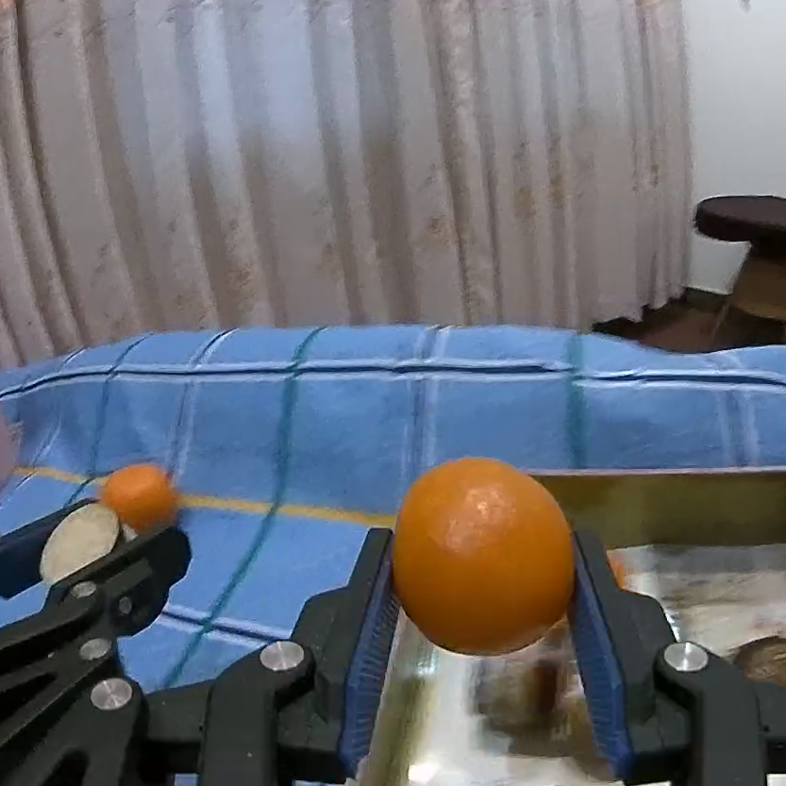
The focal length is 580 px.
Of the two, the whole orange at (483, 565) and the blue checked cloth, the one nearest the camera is the whole orange.
